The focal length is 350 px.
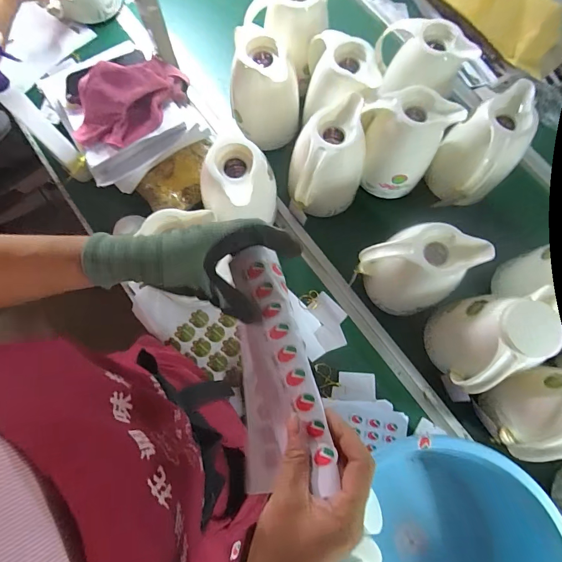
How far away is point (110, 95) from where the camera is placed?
61.9cm

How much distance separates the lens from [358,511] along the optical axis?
0.251 m

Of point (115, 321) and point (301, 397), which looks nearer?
point (301, 397)

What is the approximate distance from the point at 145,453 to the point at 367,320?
52.5 centimetres

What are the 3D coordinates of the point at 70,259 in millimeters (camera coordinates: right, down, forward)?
(-193, -20, 325)

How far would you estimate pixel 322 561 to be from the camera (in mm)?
246

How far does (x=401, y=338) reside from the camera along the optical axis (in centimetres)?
72.1

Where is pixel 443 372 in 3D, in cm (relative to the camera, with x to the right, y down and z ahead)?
(30.8, 17.3, 67.1)

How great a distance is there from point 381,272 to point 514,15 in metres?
0.654

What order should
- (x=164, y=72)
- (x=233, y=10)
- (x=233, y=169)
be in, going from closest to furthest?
1. (x=233, y=169)
2. (x=164, y=72)
3. (x=233, y=10)

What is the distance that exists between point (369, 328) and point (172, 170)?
501 mm

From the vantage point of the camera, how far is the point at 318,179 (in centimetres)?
63.6

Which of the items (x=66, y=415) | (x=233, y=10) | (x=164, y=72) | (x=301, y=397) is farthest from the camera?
(x=233, y=10)

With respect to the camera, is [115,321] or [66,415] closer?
[66,415]

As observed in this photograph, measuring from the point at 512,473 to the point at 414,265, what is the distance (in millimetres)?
339

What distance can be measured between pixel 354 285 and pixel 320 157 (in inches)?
10.88

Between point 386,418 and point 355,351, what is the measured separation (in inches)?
5.30

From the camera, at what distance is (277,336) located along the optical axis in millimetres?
328

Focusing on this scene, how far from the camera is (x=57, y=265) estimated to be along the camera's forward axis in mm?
328

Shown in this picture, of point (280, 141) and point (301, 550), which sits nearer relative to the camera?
point (301, 550)

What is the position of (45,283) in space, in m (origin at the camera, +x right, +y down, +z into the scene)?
(-0.225, 0.002, 0.339)

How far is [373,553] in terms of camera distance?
1.828 feet

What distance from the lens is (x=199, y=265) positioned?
0.327 metres
